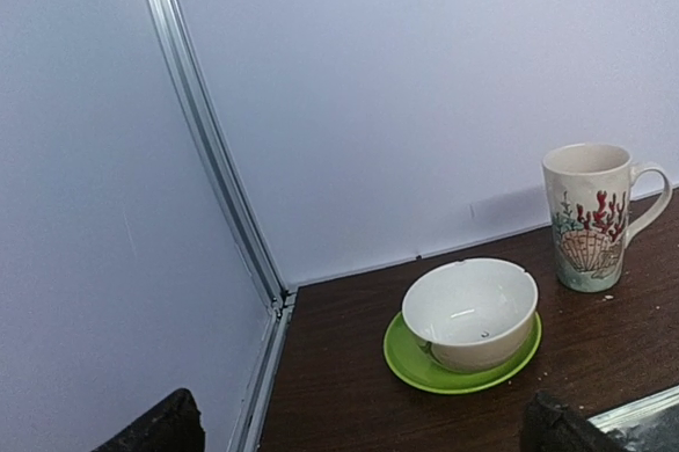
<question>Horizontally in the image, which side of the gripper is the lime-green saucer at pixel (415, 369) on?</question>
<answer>Right.</answer>
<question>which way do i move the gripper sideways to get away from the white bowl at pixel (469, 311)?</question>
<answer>Left.</answer>
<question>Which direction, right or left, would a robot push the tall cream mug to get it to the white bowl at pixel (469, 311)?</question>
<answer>Left.</answer>
